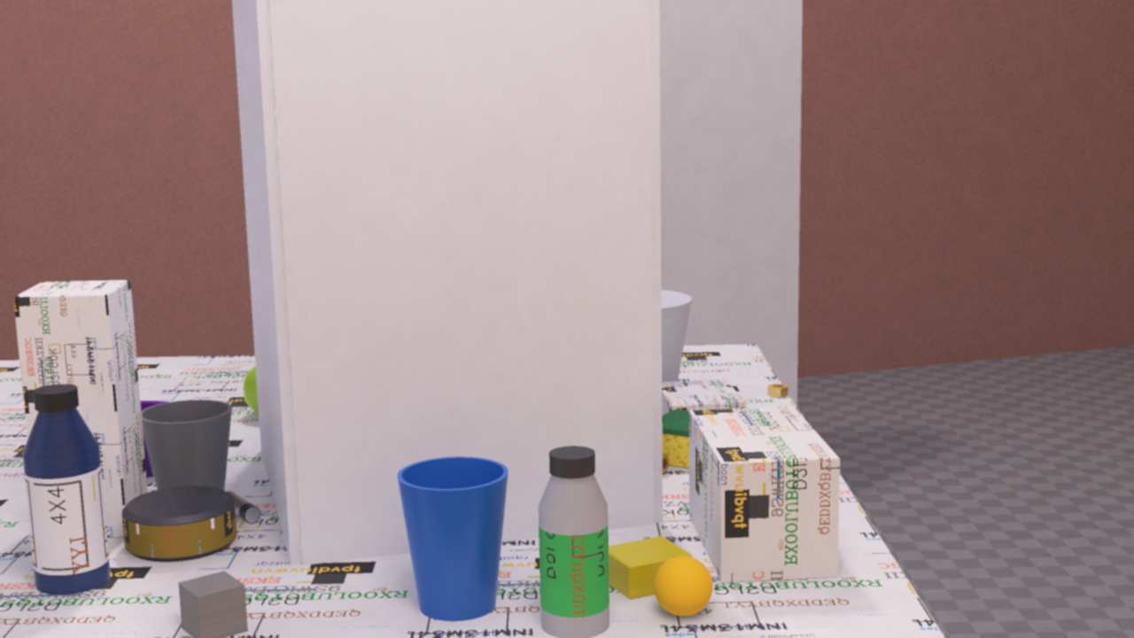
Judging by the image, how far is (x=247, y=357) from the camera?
1766 mm

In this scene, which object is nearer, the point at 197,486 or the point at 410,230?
the point at 410,230

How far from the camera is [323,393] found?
106.5 cm

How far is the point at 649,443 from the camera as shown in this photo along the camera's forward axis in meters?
1.14

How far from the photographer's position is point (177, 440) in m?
1.20

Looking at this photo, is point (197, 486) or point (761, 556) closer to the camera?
point (761, 556)

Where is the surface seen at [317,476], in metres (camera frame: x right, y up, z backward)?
(-0.184, -0.116, -1.076)

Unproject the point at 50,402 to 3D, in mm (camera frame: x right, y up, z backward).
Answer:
(-362, -59, -1020)

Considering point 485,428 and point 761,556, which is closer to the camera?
point 761,556

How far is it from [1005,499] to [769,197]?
3.144 feet

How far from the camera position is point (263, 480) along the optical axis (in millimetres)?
1288

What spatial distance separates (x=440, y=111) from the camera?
104.9cm

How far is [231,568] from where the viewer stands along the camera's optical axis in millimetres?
1082

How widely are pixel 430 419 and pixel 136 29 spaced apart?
10.038ft

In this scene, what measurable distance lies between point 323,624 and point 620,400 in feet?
0.96

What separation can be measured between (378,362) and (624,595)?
0.25 meters

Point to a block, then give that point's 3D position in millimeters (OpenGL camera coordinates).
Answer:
(640, 564), at (51, -170, -1007)

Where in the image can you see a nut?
[778, 390]

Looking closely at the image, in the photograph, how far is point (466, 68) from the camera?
1.05 meters
